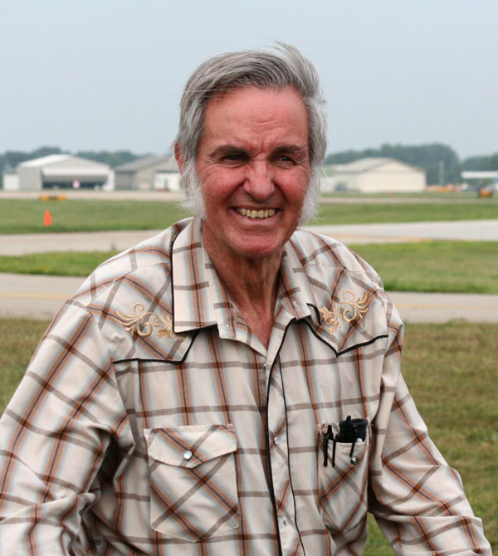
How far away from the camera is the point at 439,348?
7.91 m

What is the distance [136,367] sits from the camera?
1825 mm

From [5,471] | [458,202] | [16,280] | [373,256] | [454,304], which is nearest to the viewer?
[5,471]

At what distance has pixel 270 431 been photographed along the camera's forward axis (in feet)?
6.16

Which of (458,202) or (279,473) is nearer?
(279,473)

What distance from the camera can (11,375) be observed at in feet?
21.9

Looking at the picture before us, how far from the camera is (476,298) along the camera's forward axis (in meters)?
11.5

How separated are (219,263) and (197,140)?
0.27 metres

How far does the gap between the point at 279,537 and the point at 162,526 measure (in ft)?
0.77

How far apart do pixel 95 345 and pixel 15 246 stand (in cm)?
1858

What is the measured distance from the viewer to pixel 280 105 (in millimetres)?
1893

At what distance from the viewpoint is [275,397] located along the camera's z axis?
1.90 m

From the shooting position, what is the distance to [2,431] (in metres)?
1.74

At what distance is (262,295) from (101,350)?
0.43 meters

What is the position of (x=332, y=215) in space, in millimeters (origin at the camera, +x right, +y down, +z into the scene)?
(3303, -2481, 37438)

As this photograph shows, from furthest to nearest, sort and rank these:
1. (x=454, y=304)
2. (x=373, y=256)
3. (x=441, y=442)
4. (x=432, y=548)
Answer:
(x=373, y=256) → (x=454, y=304) → (x=441, y=442) → (x=432, y=548)

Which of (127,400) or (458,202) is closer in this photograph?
(127,400)

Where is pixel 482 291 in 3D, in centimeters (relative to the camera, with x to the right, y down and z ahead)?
(298, 17, 1208)

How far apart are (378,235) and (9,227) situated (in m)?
10.9

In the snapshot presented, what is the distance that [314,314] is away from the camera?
2029mm

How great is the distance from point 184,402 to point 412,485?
22.9 inches

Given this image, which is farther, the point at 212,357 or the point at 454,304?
the point at 454,304

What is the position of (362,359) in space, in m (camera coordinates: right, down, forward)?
(0.24, 0.17, 2.02)
